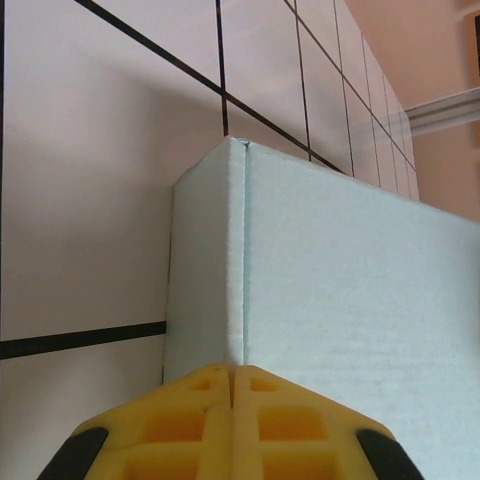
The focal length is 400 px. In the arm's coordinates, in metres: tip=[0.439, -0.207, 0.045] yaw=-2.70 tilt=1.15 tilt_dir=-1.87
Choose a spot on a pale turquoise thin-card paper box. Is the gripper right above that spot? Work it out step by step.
Pale turquoise thin-card paper box: at (354, 301)
Where the gripper would land: (122, 380)
Gap right in the image ≈ 0.049 m
Gap up in the image ≈ 0.024 m
Image right, in the arm's axes = (cos(yaw), sin(yaw)) = (cos(-2.70), sin(-2.70)) = (-0.904, -0.427)
Image up, in the arm's axes = (-sin(yaw), cos(yaw)) = (0.427, -0.904)
Move = gap right × image right + gap up × image up = 0.049 × (-0.904, -0.427) + 0.024 × (0.427, -0.904) = (-0.034, -0.043) m
Goal = tip + move = (0.439, -0.207) + (-0.034, -0.043) = (0.405, -0.250) m
Length of the move = √((-0.034)² + (-0.043)²) = 0.055 m
Lined up (within 0.02 m)? 0.055 ≥ 0.02, so no
